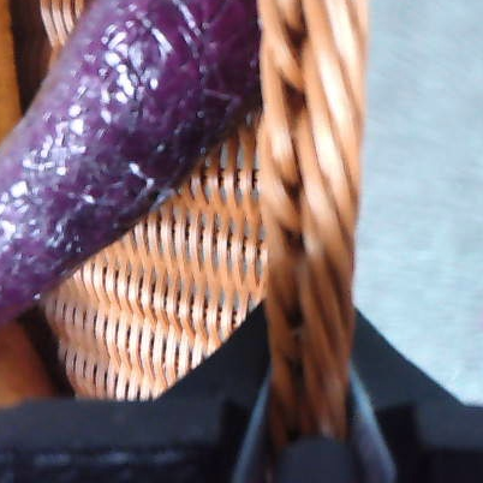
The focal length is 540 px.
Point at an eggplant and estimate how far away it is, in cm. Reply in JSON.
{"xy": [153, 79], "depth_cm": 12.5}
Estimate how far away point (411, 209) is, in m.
0.236
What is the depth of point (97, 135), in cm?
13.0
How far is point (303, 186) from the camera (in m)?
0.082
